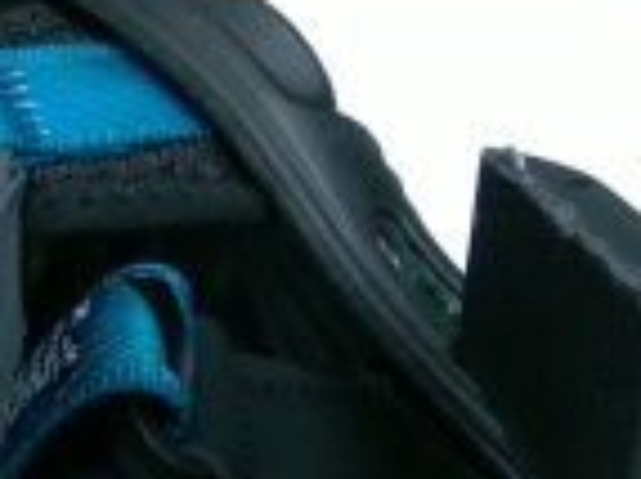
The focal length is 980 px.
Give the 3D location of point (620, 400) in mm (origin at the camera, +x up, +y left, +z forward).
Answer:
(-13, -23, 83)

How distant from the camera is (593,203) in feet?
0.31

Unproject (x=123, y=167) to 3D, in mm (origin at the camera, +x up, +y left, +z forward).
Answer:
(9, 25, 120)

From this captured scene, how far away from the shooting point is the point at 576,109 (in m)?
0.26

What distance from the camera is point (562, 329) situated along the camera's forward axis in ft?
0.30

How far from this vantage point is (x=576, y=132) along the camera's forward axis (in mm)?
255

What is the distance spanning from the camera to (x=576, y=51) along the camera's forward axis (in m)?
0.27

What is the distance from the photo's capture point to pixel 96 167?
11.8cm

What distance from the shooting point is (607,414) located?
0.278 feet

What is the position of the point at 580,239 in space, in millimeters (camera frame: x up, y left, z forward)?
(0, -22, 89)

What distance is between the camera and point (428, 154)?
0.24m

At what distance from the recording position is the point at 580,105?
0.26 meters
